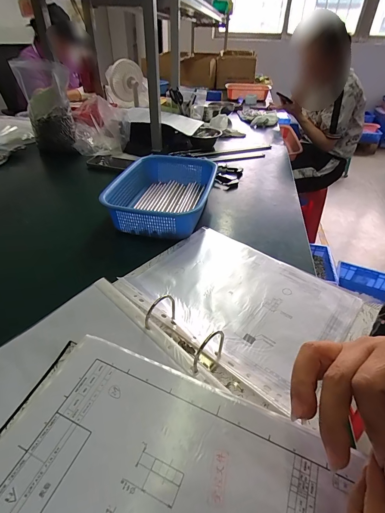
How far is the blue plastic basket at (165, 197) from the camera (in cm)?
63.4
